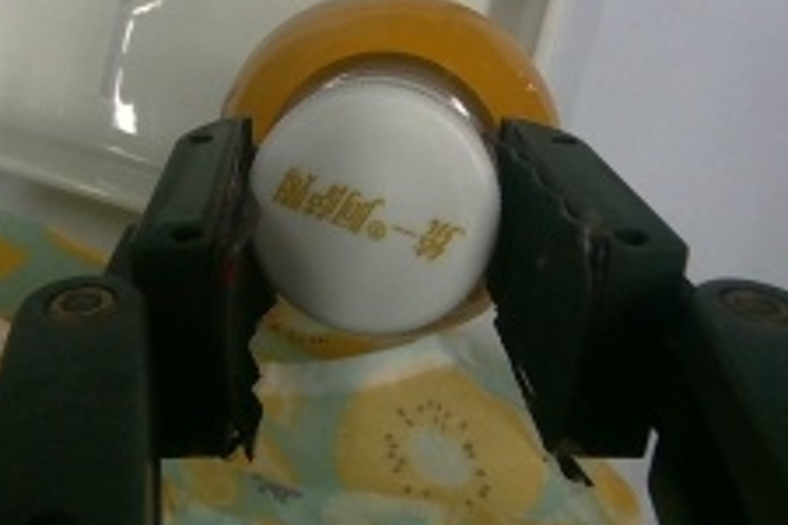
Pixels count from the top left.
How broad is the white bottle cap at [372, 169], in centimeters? 2.9 centimeters.
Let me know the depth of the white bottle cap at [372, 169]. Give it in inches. 3.7 inches.
